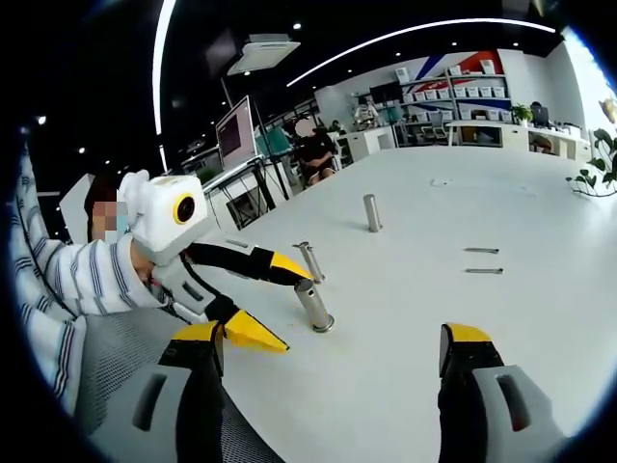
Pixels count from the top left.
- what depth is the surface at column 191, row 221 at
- 0.154 meters
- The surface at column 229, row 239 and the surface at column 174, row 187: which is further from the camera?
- the surface at column 229, row 239
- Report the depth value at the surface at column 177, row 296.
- 0.123 meters
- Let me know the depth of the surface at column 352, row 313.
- 0.218 meters
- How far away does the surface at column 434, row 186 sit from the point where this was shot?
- 0.442 meters
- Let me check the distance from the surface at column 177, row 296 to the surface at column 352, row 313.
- 0.178 meters
